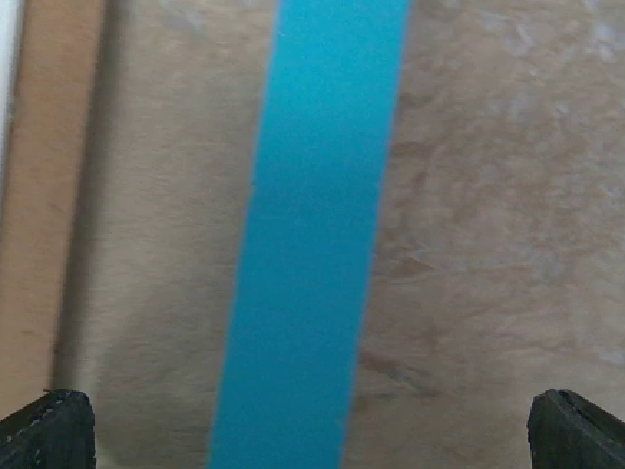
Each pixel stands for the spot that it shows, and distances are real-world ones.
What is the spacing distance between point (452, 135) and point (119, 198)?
0.204ft

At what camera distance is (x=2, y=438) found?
0.075 m

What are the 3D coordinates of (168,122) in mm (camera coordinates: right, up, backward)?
(-26, 20, -102)

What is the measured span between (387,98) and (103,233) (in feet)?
0.184

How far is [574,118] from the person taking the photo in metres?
0.104

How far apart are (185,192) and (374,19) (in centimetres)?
4.5

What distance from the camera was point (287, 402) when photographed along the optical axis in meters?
0.084

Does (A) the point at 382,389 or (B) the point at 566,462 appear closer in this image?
(B) the point at 566,462

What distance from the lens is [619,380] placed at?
10.4 centimetres

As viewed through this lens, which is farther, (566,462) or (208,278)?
(208,278)

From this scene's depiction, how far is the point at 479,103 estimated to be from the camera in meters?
0.104

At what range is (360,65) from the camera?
0.085 meters

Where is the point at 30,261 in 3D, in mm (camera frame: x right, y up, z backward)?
(-51, -5, -100)

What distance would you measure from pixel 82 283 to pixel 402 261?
2.31 inches

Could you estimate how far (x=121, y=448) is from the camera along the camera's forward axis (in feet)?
0.336

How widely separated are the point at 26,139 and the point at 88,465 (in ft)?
0.189

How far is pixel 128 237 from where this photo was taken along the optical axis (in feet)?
0.335

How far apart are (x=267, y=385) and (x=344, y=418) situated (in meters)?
0.013

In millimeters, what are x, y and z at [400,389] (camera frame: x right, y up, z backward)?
(16, -28, -103)

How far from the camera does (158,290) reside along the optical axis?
10.2 cm
